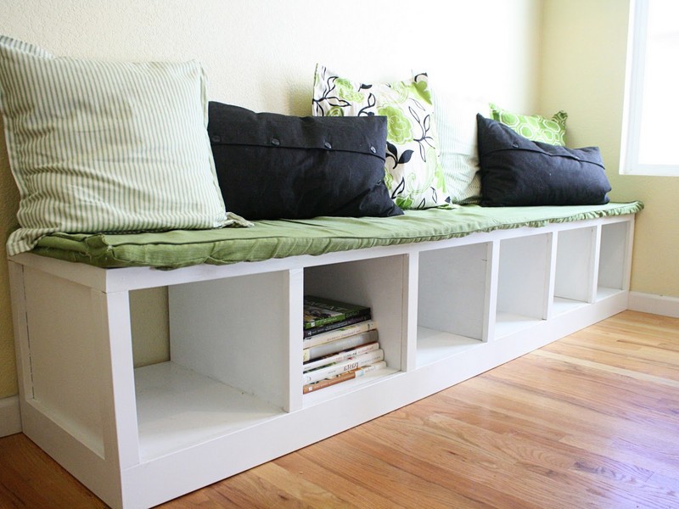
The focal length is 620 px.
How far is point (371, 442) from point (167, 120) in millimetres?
844

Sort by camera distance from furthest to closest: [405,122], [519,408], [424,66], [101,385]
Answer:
[424,66], [405,122], [519,408], [101,385]

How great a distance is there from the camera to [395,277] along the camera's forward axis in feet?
5.20

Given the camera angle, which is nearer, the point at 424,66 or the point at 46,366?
the point at 46,366

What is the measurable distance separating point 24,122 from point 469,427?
1192 mm

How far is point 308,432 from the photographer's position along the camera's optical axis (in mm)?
1370

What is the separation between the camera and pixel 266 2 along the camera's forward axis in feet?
6.15

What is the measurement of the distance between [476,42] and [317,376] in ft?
6.00

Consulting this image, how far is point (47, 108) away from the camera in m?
1.25

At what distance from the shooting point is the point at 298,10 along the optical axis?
197 centimetres

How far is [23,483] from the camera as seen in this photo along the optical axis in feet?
3.94

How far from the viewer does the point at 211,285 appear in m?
1.48

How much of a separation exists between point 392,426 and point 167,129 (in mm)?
858

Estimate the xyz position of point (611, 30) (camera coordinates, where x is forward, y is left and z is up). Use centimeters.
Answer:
(283, -124, 102)

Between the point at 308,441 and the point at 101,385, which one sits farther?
the point at 308,441

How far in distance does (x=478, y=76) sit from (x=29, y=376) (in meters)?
2.13

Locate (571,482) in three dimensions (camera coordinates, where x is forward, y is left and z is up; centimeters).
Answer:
(124, -46, -45)

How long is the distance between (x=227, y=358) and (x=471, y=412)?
63cm

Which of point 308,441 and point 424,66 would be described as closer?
point 308,441

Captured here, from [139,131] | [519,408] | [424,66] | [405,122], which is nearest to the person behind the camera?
[139,131]

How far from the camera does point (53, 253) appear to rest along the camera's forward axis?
1.15 m

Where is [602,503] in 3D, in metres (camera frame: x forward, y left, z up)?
(1.16, -0.49, -0.46)

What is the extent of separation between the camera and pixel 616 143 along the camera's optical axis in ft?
9.37
